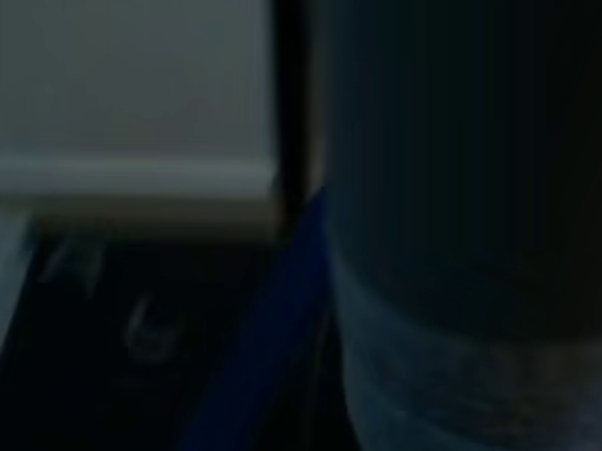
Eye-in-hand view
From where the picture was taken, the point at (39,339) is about 85.7 cm away.
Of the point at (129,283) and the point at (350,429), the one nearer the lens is the point at (350,429).
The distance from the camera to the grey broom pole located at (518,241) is 5.3 cm.
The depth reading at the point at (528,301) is 5.5 cm.
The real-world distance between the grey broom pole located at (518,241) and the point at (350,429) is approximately 2.4 cm.
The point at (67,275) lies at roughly 89.7 cm from the camera.
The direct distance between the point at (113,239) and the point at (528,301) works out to 89.2 cm.
